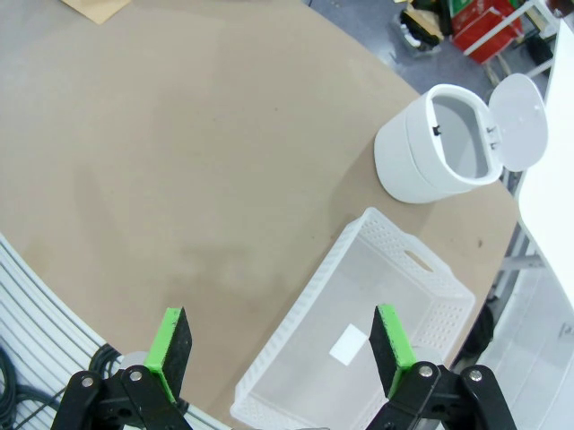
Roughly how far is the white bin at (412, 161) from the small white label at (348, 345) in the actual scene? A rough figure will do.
about 26 centimetres
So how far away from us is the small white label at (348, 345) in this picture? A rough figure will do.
about 42 centimetres
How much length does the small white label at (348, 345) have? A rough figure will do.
about 5 centimetres
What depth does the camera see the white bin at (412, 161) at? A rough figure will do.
about 38 centimetres
